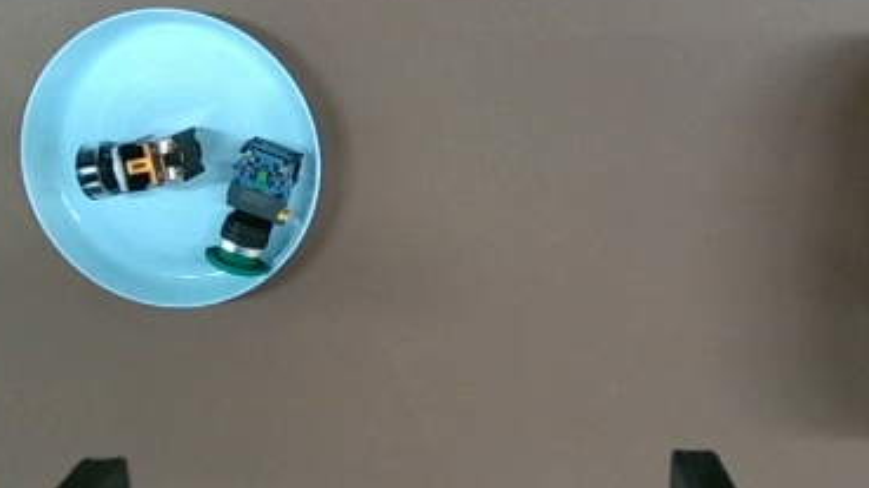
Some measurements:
If the light blue plate @ (149, 69) is your reference, is the orange switch up or down in this image?
Answer: down
Which way, right or left, should the light blue plate @ (149, 69) be shifted to be centred horizontally in the image?
Answer: right
Do you think the light blue plate @ (149, 69) is too wide for the gripper fingers if they open to 4 in?
Answer: yep
